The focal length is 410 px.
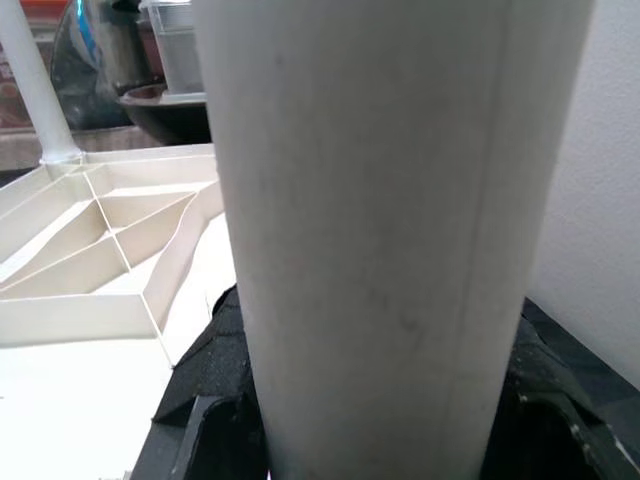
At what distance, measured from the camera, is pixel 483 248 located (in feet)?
0.160

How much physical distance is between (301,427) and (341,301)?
20 mm

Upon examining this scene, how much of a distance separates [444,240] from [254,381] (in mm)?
34

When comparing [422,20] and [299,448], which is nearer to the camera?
[422,20]

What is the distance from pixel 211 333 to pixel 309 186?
0.037m

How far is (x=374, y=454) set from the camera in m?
0.055

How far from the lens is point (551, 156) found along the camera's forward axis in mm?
47

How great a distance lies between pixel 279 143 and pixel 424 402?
0.037 meters

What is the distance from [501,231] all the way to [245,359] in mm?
42

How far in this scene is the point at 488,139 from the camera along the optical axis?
4.3cm

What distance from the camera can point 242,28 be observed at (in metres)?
0.041

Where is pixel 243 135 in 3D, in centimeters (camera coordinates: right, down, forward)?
(-0.9, -1.2, 4.7)

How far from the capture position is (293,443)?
0.057 metres

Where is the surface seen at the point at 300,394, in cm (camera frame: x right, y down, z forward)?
(-0.3, 2.1, 5.3)

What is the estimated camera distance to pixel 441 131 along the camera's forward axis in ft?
0.136

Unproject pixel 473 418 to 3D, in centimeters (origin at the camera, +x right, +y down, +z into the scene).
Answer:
(2.1, 2.5, 5.5)

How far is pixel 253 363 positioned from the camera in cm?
5.7

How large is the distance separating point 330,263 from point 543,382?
0.038 metres

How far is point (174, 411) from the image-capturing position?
58 mm
